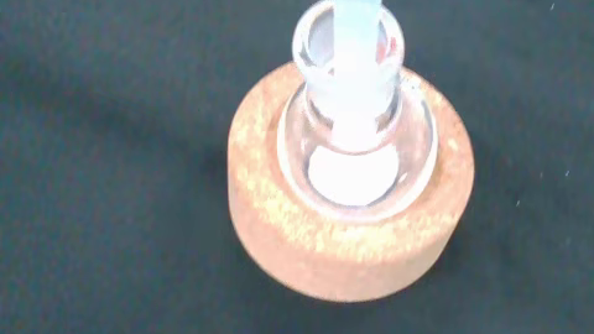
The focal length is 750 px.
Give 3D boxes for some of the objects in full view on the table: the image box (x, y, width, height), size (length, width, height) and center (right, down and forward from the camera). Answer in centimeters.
1. round cork stand: [228, 63, 246, 239], [7.6, 7.0, 3.0], [1.7, 0.7, 24.6] cm

